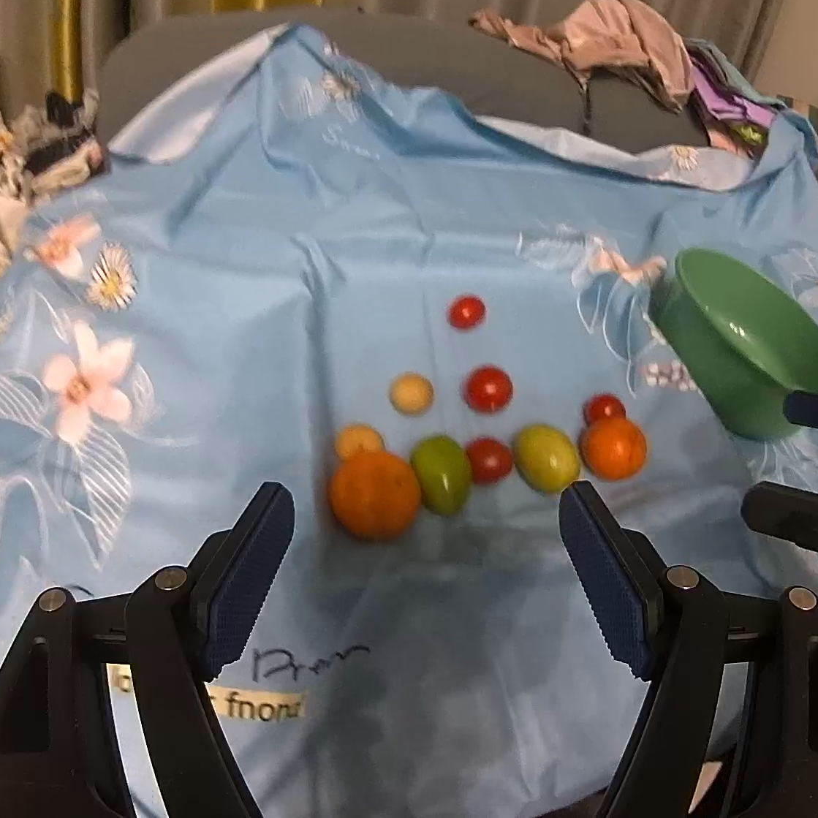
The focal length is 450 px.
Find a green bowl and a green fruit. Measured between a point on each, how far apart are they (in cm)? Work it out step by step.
Green bowl: pixel (743, 357), depth ~ 26.1 cm
Green fruit: pixel (442, 469), depth ~ 22.7 cm
Difference across the image ~ 22.1 cm
Depth difference = 26.1 - 22.7 = 3.4 cm
Distance = sqrt(difference across the image**2 + depth difference**2) = sqrt(22.1**2 + 3.4**2) = 22.4 cm
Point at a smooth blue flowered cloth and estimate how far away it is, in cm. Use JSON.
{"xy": [178, 344], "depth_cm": 28.0}
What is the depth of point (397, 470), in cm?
21.3
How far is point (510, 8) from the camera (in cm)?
80.4
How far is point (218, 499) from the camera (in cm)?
21.4
